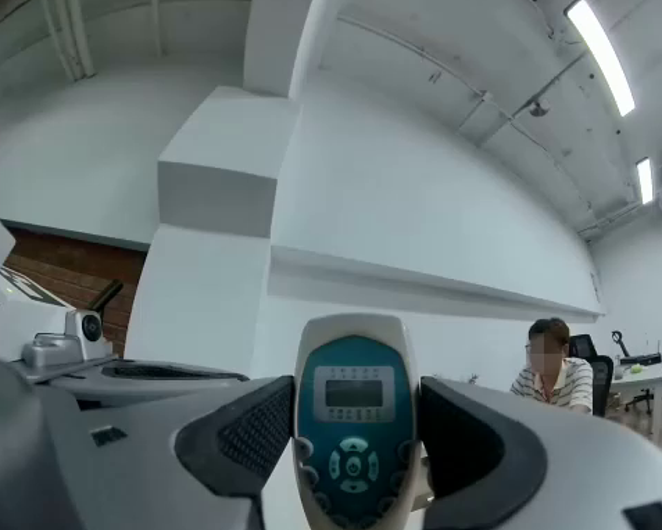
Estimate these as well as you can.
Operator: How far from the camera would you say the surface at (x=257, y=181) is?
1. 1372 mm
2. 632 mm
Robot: 2. 632 mm
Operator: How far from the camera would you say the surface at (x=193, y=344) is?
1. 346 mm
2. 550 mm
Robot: 2. 550 mm
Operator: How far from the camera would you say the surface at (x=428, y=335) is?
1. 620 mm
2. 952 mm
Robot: 2. 952 mm
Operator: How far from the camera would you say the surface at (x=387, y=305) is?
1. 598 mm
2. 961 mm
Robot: 2. 961 mm
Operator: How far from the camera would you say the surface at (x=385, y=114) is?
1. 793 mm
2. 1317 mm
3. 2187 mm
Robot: 2. 1317 mm
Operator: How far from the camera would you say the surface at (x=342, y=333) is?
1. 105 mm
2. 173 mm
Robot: 1. 105 mm
